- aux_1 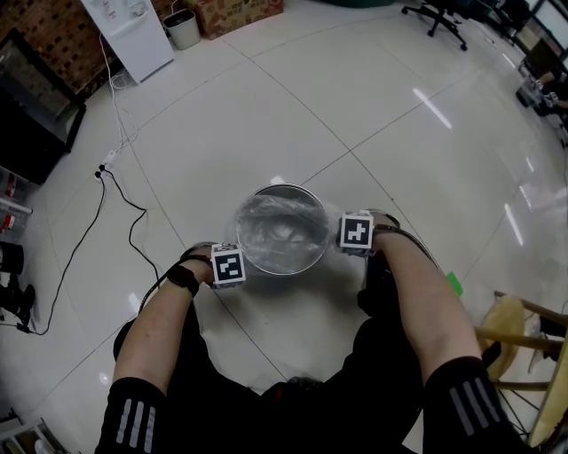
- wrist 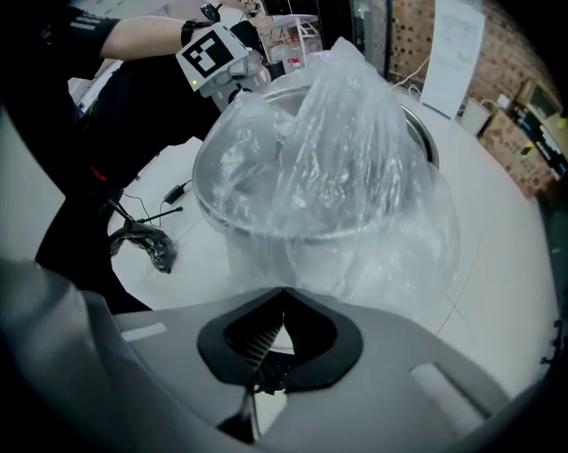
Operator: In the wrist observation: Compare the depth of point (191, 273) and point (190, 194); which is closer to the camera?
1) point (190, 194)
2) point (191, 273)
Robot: 2) point (191, 273)
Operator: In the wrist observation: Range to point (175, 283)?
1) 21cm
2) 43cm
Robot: 2) 43cm
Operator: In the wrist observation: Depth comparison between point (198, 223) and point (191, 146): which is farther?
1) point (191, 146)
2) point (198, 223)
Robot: 1) point (191, 146)
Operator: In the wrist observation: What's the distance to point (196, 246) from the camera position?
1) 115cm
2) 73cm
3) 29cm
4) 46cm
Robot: 4) 46cm
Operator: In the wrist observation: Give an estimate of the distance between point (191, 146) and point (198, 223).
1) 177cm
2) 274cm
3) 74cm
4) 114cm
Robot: 3) 74cm
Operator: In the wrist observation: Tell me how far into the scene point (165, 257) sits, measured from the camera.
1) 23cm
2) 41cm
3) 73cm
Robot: 2) 41cm
